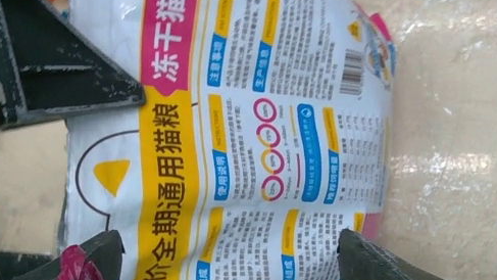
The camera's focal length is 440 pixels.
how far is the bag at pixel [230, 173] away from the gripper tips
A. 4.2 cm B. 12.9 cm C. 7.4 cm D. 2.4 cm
B. 12.9 cm
